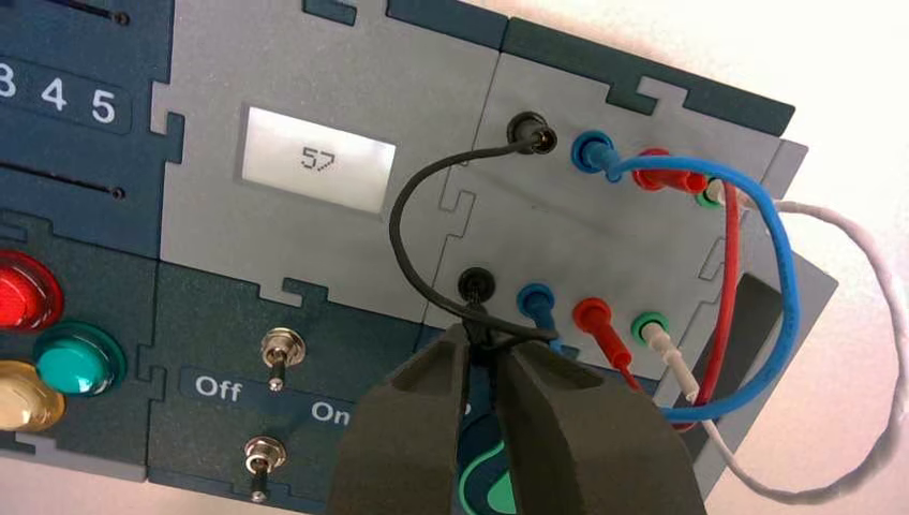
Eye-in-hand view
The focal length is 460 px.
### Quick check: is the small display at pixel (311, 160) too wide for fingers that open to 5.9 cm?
no

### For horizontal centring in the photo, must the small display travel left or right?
right

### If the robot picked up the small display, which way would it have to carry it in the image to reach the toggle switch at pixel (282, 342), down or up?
down

